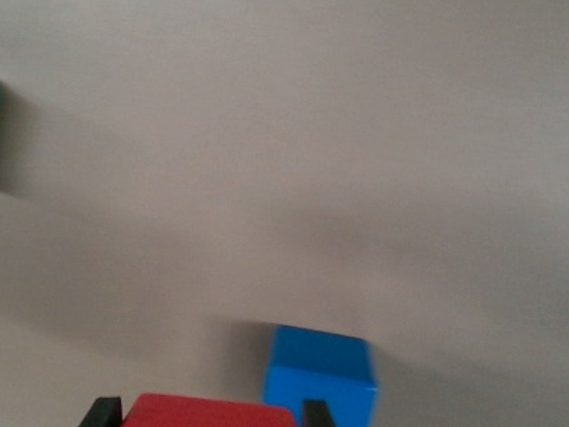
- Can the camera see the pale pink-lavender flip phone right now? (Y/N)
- N
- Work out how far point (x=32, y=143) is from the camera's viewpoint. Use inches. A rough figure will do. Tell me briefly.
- It's 11 in away.
